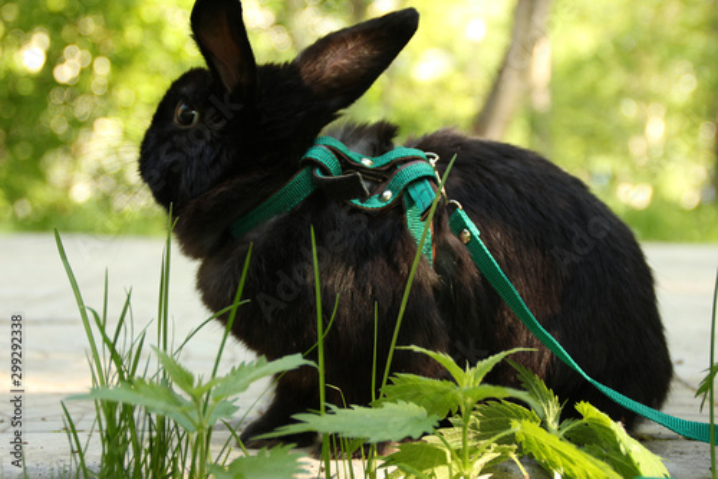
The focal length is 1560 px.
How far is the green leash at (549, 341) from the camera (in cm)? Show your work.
Opposite edges: (449, 218), (716, 445)
True size: about 21.3 cm
Size in the image = sqrt((716 - 449)^2 + (445 - 218)^2) = 350 px
Distance from the camera = focal length * true size / size in the image = 1560 * 21.3 / 350 = 94.9 cm
